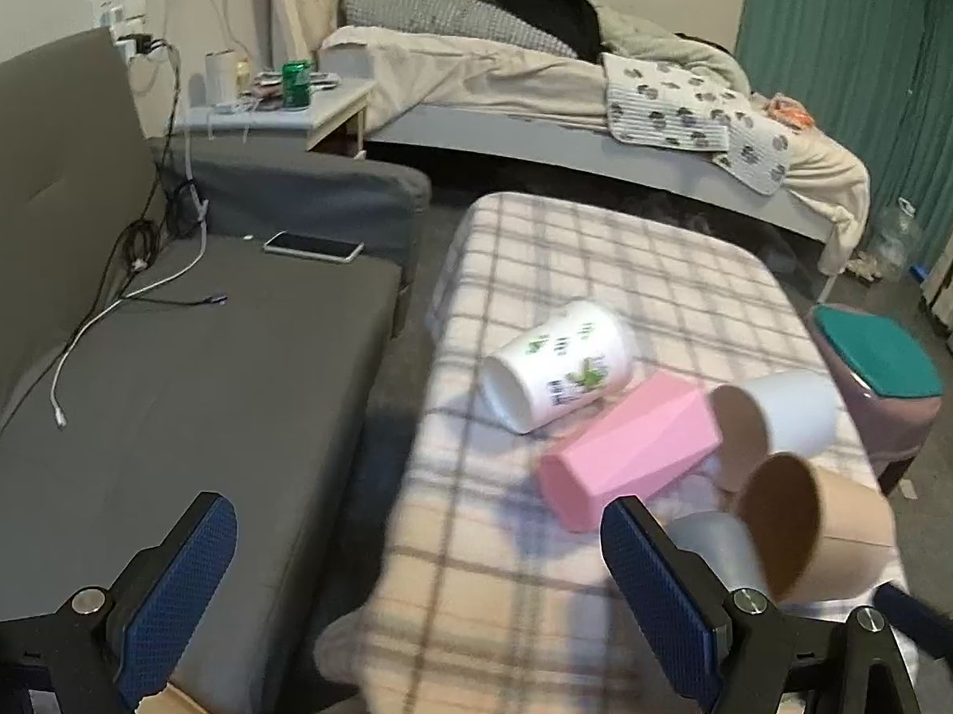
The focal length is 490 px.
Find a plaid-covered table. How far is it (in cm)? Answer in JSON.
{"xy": [594, 264], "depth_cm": 47.0}
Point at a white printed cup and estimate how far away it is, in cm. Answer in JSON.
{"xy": [558, 364], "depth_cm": 27.9}
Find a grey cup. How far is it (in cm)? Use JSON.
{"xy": [713, 541], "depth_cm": 18.9}
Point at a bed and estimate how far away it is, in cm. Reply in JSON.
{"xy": [594, 91], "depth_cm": 124.0}
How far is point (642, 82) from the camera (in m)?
1.197
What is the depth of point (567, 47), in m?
1.272
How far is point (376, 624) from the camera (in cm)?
21.5
